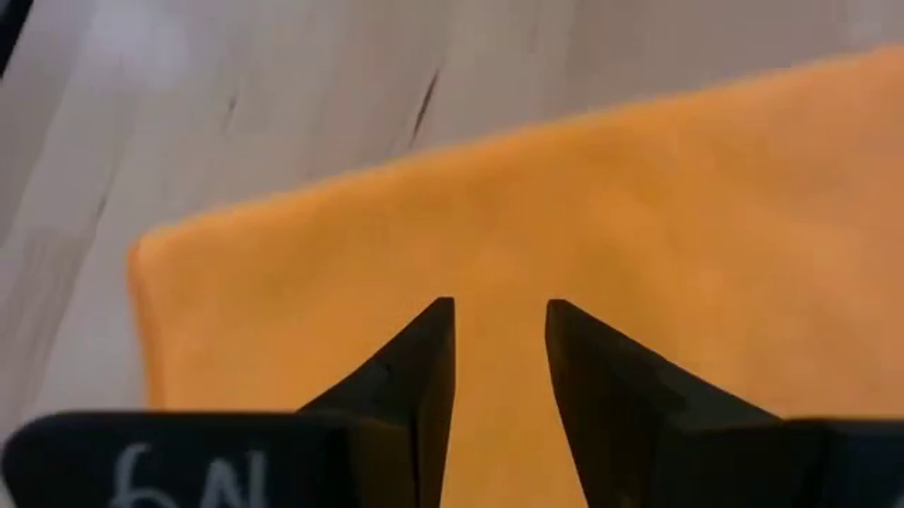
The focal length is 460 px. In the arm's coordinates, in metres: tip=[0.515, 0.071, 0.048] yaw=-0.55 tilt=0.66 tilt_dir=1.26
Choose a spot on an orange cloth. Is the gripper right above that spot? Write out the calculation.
Orange cloth: pixel (692, 210)
Spot straight below the gripper: (511, 347)
Error right in the image ≈ 0.062 m
Error up in the image ≈ 0.044 m
Image right, in the arm's axes = (cos(yaw), sin(yaw)) = (cos(-0.55), sin(-0.55)) = (0.853, -0.523)
Image up, in the arm's axes = (-sin(yaw), cos(yaw)) = (0.523, 0.853)
Move = error right × image right + error up × image up = 0.062 × (0.853, -0.523) + 0.044 × (0.523, 0.853) = (0.076, 0.005) m
New position = tip + move = (0.515, 0.071) + (0.076, 0.005) = (0.591, 0.076) m
Distance to move = √(0.076² + 0.005²) = 0.076 m
Lined up (within 0.02 m)? 0.076 ≥ 0.02, so no
